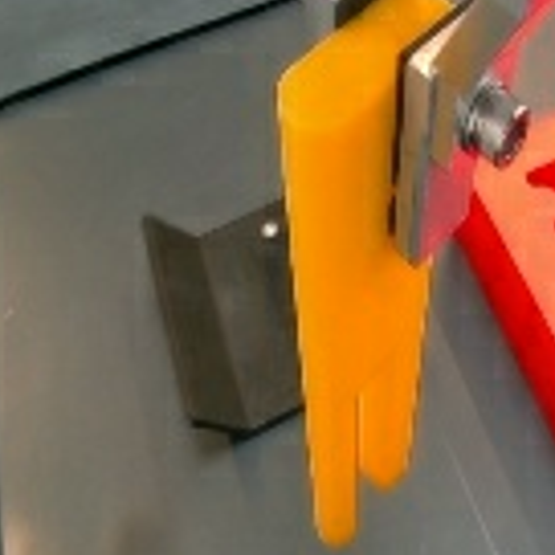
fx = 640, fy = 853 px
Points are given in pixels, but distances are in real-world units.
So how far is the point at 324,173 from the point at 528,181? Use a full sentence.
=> The Euclidean distance from the point at 324,173 to the point at 528,181 measures 28.6 centimetres.
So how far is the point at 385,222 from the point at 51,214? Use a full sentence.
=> The Euclidean distance from the point at 385,222 to the point at 51,214 measures 38.5 centimetres.
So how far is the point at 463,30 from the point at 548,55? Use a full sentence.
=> The Euclidean distance from the point at 463,30 to the point at 548,55 measures 43.0 centimetres.
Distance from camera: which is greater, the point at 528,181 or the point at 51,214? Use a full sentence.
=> Out of the point at 528,181 and the point at 51,214, the one further from the camera is the point at 51,214.
